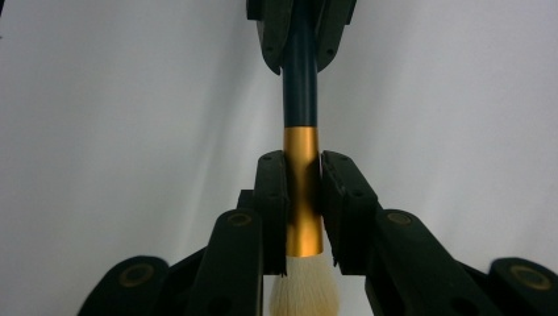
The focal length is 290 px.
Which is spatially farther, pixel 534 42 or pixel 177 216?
pixel 534 42

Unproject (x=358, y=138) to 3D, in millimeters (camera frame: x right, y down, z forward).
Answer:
(49, -11, 174)

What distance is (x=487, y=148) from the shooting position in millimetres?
197

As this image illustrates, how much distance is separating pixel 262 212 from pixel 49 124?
0.423 feet

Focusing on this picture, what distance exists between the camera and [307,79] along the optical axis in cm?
8.4

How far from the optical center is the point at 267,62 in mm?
91

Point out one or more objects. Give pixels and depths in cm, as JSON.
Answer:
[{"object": "gold ferrule", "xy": [303, 144], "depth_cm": 8.3}]

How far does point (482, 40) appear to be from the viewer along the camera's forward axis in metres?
0.185

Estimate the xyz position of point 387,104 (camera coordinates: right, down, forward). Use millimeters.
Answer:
(67, -32, 176)

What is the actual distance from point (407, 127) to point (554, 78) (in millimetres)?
123

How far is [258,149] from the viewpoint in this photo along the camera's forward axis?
0.528ft

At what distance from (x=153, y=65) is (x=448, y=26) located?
17.7 cm

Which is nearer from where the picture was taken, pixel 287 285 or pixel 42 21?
pixel 287 285

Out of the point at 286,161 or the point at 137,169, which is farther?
the point at 137,169

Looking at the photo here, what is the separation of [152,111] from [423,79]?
6.34 inches

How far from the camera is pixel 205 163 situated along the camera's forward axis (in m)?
0.155

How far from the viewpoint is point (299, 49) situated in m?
0.085

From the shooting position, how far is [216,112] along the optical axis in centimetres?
15.3
